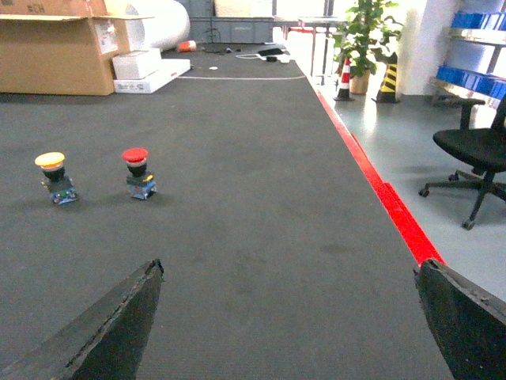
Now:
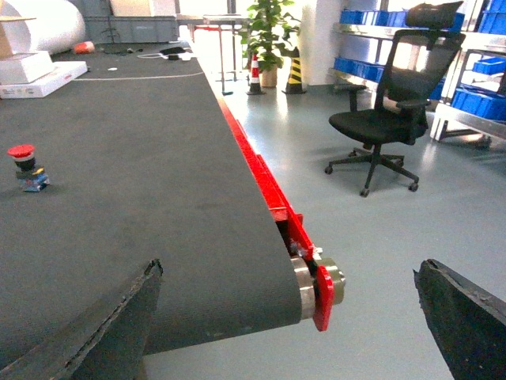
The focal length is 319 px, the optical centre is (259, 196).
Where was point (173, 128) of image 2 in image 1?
[280, 138]
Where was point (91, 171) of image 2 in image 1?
[197, 181]
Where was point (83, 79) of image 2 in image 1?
[187, 77]
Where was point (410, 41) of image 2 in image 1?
out of view
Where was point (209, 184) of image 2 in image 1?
[333, 217]
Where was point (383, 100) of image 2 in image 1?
[504, 119]
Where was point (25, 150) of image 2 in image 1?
[139, 155]
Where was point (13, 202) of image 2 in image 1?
[121, 210]
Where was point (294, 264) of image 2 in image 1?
hidden
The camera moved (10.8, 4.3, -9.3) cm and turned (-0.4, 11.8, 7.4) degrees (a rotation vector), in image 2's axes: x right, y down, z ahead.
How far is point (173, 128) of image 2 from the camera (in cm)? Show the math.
Match in image 1: (280, 138)
Lens distortion: small
With the camera's turn undone = (280, 138) rotated by (0.4, -11.8, -7.4) degrees = (206, 137)
Parallax in x = 206 - 173 = 33 px
Pixels from centre = 206 - 259 = -53 px
Depth = (focal length × move right - pixels from centre × move ahead) / parallax = (319 × 10.8 - (-53) × (-9.3)) / 33 = (3445.2 - 492.9) / 33 = 2952.3 / 33 = 89.5 cm
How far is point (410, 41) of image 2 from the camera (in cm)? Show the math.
Match in image 1: out of view, so can't triangulate
Depth ≈ 213.4 cm
